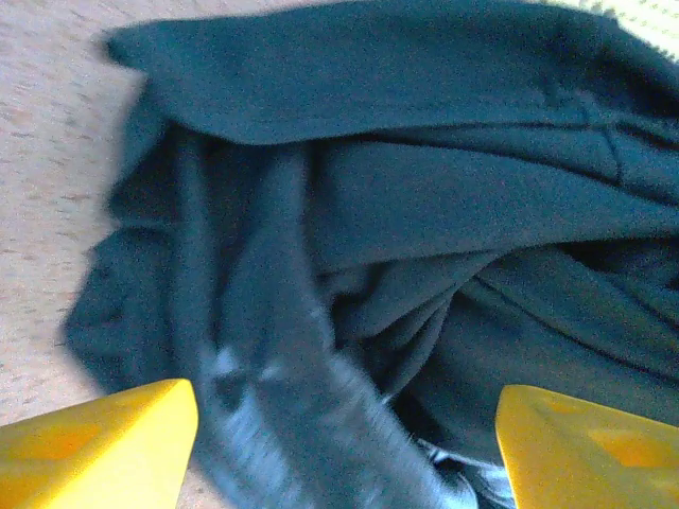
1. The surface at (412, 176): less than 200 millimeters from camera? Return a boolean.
true
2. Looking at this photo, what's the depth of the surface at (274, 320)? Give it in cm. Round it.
approx. 15 centimeters
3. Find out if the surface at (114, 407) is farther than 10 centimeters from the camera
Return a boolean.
false
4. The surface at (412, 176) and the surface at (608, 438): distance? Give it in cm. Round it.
approx. 9 centimeters
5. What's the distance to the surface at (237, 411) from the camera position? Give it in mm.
approx. 151 millimeters
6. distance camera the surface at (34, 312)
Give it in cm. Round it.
approx. 18 centimeters
